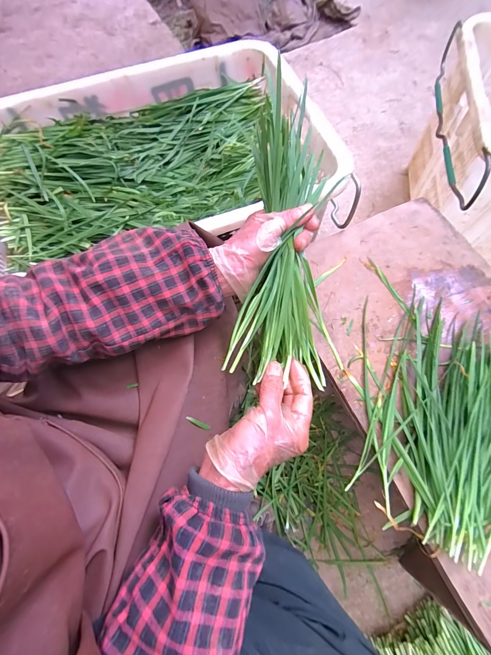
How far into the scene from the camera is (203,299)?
0.342 meters

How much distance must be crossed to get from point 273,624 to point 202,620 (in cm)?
15.7

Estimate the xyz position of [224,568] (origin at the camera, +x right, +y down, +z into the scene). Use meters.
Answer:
(-0.017, 0.196, 0.245)

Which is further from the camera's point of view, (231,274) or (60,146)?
(60,146)

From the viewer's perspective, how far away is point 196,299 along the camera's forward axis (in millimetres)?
335

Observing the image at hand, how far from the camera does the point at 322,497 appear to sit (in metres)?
0.614

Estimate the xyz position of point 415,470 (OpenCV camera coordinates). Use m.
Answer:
(0.225, 0.188, 0.388)

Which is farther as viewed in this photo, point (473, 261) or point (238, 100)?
point (238, 100)

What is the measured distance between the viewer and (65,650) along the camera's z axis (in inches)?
7.58

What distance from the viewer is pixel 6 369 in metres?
0.301

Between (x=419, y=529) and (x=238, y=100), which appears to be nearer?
(x=419, y=529)

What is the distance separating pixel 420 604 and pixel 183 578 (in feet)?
1.919

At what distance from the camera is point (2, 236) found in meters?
0.545

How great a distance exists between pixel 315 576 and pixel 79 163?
0.808 meters

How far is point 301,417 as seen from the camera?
0.312 meters

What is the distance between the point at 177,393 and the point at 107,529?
143 mm

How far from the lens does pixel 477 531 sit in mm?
354

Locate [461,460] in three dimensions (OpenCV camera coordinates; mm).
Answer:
(274, 168, 372)

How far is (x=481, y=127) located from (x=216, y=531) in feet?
2.409

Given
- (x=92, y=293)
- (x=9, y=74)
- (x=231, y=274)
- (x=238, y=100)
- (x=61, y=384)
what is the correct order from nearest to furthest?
(x=92, y=293) → (x=231, y=274) → (x=61, y=384) → (x=238, y=100) → (x=9, y=74)

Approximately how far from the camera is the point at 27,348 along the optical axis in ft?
0.973

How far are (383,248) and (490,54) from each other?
1.894 ft

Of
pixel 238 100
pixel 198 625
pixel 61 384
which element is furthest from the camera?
pixel 238 100
